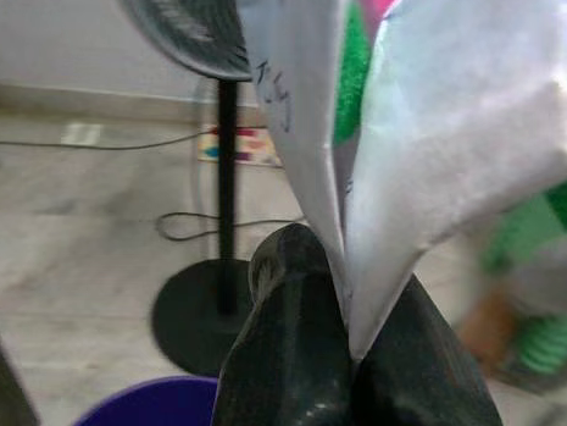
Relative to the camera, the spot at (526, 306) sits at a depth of 83 cm.
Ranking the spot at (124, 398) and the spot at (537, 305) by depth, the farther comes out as the spot at (537, 305).
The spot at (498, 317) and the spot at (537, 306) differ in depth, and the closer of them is the spot at (537, 306).
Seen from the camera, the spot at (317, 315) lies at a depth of 6 cm.
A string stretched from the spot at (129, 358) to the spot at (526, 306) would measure 69 cm.
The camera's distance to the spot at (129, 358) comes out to 88 cm.
